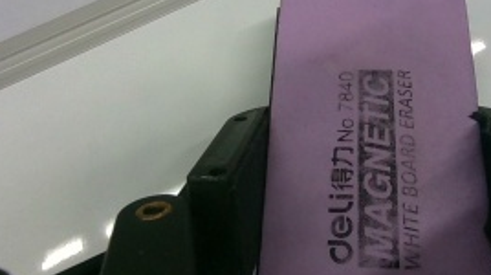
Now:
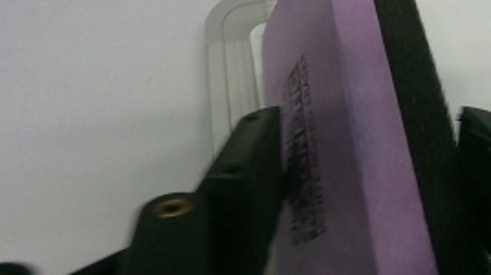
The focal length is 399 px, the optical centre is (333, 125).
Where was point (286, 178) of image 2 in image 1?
moved
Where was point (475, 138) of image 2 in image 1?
on the gripper
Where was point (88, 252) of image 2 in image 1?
out of view
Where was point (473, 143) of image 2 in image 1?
on the gripper
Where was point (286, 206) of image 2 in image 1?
moved
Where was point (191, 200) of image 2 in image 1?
on the gripper
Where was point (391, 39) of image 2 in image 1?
moved
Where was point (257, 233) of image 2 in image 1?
on the gripper
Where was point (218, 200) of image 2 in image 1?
on the gripper
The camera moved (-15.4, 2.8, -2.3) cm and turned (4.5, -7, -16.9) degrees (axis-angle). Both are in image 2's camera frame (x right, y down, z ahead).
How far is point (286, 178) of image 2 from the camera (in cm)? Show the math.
In image 1: it moved, so can't triangulate
Estimated depth ≈ 10.3 cm
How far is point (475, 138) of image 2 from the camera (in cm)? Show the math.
In image 1: it moves with the camera, so can't triangulate
Estimated depth ≈ 8.8 cm
